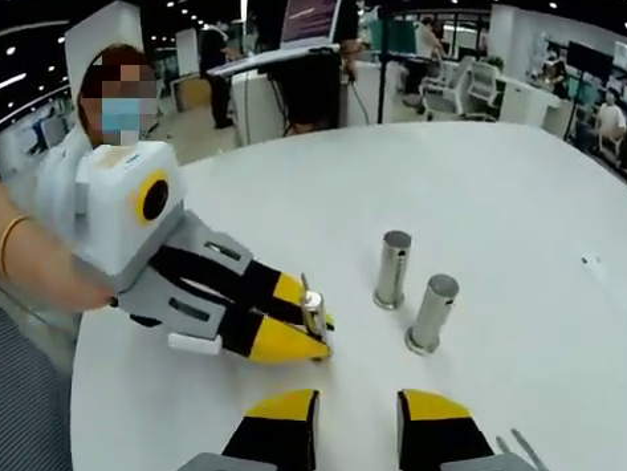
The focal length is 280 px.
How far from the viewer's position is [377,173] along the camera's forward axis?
0.39m

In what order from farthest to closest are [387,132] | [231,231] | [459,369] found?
[387,132]
[231,231]
[459,369]

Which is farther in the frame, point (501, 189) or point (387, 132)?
point (387, 132)

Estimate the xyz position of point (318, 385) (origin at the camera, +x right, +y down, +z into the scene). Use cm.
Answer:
(0.2, 10.0, 17.1)

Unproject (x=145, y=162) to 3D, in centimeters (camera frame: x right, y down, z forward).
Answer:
(-8.2, -3.7, 11.5)

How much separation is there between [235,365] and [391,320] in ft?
0.41

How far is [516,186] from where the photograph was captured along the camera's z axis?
14.16 inches

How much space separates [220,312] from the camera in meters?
0.15

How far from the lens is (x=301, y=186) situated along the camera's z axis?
37.7cm

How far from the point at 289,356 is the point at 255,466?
3.74 inches

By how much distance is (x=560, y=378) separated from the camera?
135 millimetres

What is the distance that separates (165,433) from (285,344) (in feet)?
0.40

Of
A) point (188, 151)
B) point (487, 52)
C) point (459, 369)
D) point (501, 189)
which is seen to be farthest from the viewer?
point (487, 52)

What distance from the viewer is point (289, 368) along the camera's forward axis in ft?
0.60

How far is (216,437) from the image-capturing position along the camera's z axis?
0.14 m

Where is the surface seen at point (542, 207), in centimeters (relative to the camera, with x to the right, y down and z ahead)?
(33.4, -5.3, 31.3)

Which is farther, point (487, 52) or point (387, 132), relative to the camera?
point (487, 52)

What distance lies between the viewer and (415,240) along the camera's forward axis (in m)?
0.28

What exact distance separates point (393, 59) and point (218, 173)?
1.55m

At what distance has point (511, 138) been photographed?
0.55 metres

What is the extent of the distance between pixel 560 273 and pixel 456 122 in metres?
0.52

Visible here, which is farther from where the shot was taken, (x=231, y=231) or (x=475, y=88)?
(x=475, y=88)

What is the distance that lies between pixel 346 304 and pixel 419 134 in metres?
0.45
